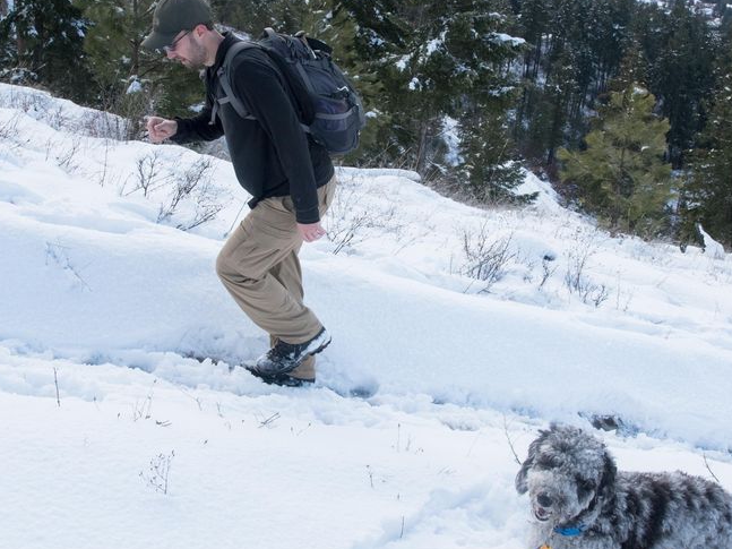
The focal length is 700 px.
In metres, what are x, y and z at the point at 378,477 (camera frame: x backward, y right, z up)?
(-3.84, 0.08, -1.07)

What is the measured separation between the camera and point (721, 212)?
30.6 meters

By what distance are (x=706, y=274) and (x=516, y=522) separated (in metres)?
7.05

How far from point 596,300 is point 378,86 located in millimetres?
15432

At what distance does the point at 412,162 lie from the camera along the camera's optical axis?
20260 mm

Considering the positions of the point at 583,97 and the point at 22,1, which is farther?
the point at 583,97

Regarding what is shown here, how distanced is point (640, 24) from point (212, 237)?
80433 mm

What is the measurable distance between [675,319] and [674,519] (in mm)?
4006

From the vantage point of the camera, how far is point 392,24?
2292cm

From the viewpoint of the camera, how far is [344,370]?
493 cm

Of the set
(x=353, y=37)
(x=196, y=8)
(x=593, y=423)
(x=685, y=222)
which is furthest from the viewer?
(x=685, y=222)

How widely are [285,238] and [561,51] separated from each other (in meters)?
70.9

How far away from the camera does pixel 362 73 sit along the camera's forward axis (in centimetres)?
2057

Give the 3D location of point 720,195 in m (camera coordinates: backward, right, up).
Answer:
(-31.18, 16.86, 3.74)

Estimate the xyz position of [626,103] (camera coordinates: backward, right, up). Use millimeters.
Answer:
(-26367, 10384, 6821)

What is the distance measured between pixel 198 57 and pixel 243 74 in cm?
39

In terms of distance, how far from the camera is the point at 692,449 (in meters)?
4.73

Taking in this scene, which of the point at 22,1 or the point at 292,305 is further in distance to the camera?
the point at 22,1

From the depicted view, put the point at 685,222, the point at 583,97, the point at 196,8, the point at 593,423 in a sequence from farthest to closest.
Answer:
the point at 583,97
the point at 685,222
the point at 593,423
the point at 196,8

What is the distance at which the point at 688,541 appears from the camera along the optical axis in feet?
9.65

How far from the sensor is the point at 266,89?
12.1ft

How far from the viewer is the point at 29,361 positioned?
454cm
